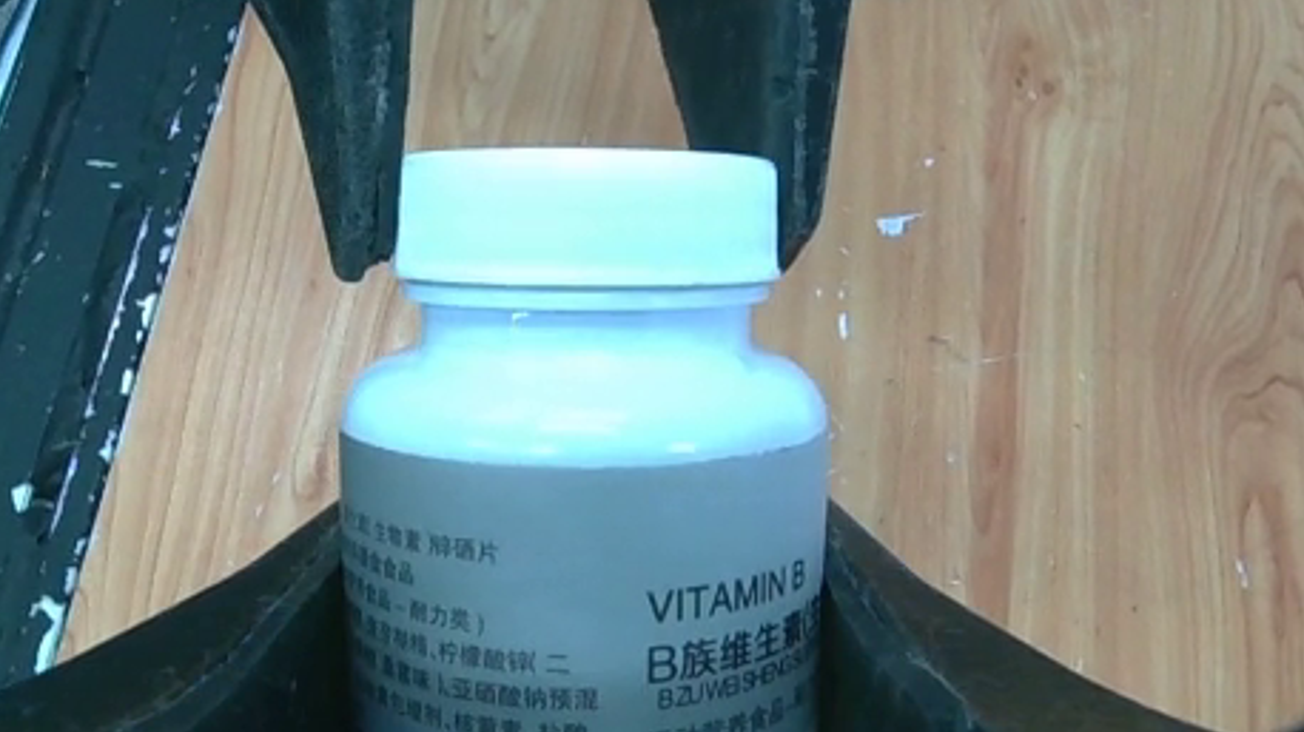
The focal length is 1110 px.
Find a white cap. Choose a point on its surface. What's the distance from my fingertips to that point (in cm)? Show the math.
Where the fingertips would meet: at (593, 517), depth ~ 14.9 cm
White cap: at (530, 215), depth ~ 9.6 cm
Forward = object depth - fingertip depth = 9.6 - 14.9 = -5.3 cm
Right of the fingertips ~ -0.3 cm
Down from the fingertips ~ -3.3 cm
Straight-line distance = sqrt(forward**2 + right**2 + down**2) = sqrt((-5.3)**2 + (-0.3)**2 + (-3.3)**2) = 6.3 cm
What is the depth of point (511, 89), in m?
0.370
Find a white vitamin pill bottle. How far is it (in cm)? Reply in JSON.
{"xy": [582, 479], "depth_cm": 9.2}
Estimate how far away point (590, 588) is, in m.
0.093
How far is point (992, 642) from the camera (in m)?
0.093
